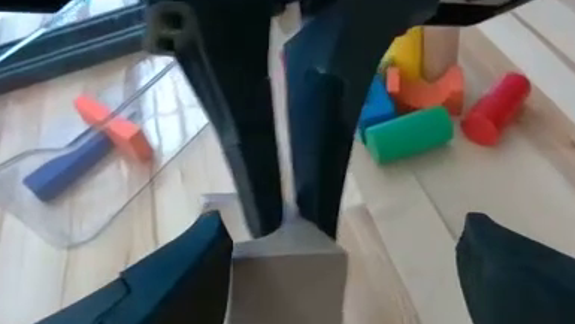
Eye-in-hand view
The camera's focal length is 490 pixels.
What's the z-distance of the tan block at pixel (286,308) from the camera? Answer: 116mm
Quick one: the spot at pixel (542,29) or the spot at pixel (490,100), which is farther out from the camera? Answer: The spot at pixel (542,29)
Where along the depth axis is the spot at pixel (263,26), counting from the camera? Answer: 124mm
Do you think the spot at pixel (457,150) or the spot at pixel (76,311) is closer to the camera? Answer: The spot at pixel (76,311)
Work out how far the spot at pixel (135,259) is from the camera's viewpoint. Answer: 365mm
At what distance from the camera does the spot at pixel (262,191) appear? Answer: 133mm
